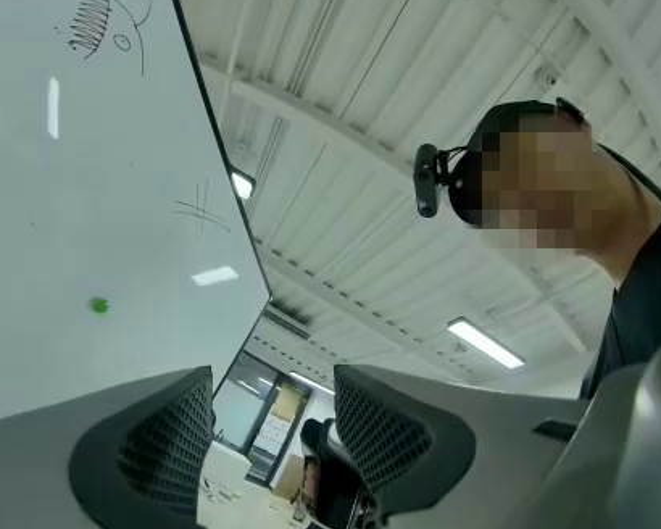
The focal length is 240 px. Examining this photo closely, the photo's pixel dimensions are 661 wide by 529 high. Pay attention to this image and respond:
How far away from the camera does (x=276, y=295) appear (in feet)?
11.251

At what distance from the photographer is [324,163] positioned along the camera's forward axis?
1834 millimetres

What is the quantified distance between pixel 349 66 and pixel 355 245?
1543 mm

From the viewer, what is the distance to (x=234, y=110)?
1.633 metres

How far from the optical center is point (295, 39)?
3.880 ft

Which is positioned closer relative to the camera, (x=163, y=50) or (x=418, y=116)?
(x=163, y=50)

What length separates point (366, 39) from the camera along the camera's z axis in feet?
3.697

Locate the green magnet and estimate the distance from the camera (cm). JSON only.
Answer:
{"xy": [97, 304], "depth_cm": 32.5}

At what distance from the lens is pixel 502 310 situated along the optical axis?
2425 millimetres

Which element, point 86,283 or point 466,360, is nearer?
point 86,283

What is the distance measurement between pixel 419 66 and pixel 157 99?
148.7cm

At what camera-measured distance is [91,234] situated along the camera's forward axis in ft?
0.958

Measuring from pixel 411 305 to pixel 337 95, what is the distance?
2.275m

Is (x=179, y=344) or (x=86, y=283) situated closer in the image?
(x=86, y=283)

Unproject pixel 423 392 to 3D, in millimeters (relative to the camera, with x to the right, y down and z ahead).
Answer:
(31, 42, 75)

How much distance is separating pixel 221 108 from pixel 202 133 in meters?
1.300

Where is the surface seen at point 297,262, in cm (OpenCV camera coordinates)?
(-38.6, -2.7, 284.4)

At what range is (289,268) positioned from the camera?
2887mm
